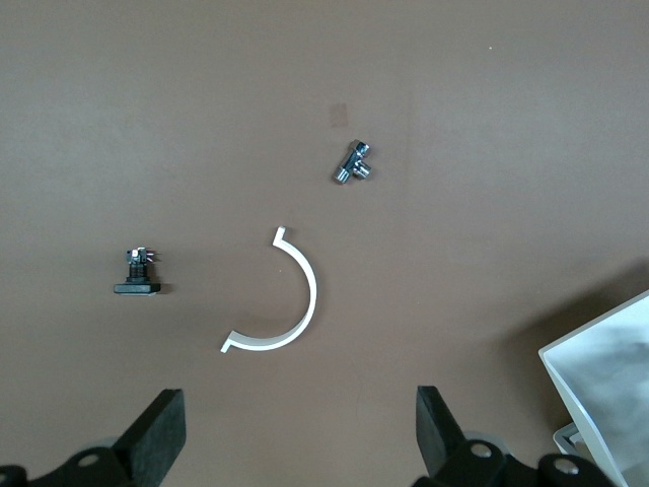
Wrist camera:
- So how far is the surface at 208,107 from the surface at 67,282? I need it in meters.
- 0.319 m
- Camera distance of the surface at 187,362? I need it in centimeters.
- 57.1 cm
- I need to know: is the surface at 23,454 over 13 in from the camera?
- yes
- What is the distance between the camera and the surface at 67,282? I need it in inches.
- 21.8 in
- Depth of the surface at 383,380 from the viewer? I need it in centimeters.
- 57.6 cm
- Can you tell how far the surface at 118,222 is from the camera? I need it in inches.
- 21.3 in
